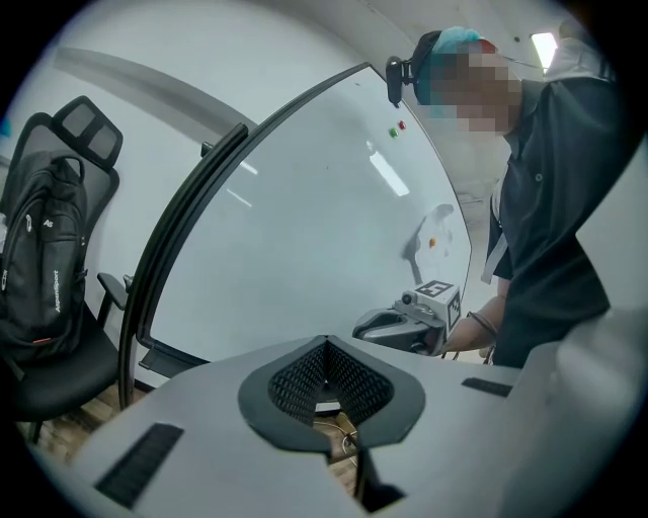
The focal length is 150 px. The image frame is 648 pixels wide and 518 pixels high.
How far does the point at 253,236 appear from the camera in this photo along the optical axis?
0.630 feet

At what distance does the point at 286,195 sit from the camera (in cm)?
21.0

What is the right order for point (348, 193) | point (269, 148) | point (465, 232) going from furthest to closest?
point (465, 232), point (348, 193), point (269, 148)

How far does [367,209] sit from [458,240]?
27.03 inches

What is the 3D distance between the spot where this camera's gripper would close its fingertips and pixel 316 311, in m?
0.142

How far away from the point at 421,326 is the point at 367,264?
150mm

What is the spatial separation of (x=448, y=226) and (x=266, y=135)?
0.667m

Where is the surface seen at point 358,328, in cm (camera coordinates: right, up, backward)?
(4.8, -9.5, -19.8)

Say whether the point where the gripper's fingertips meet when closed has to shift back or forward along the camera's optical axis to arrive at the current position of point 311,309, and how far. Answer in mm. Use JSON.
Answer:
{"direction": "forward", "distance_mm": 131}

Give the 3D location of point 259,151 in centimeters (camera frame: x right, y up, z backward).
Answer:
(-9.3, 15.8, -18.3)

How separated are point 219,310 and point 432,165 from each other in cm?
76.3

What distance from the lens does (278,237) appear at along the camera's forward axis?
0.209m

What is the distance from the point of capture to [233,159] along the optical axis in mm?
165

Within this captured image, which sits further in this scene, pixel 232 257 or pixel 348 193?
pixel 348 193

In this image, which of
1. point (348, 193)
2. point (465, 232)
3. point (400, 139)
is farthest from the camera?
point (465, 232)

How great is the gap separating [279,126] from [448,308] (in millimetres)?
384

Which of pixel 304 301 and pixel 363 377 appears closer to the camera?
pixel 363 377

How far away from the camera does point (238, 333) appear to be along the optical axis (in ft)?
0.612

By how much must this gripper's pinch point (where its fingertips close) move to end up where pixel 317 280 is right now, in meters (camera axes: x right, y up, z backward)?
(-0.019, 0.020, -0.134)

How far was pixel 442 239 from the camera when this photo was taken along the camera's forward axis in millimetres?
484

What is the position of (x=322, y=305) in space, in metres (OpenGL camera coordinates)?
(-0.003, -0.076, -0.252)

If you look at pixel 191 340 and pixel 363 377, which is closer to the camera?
pixel 363 377

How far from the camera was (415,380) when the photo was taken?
1.86 inches

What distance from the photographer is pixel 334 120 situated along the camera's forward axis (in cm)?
23.9

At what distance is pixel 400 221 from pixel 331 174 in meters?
0.210

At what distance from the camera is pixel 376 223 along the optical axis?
30.3 centimetres

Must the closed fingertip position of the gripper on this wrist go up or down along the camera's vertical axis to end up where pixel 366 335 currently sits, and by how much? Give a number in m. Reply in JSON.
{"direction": "down", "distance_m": 0.041}
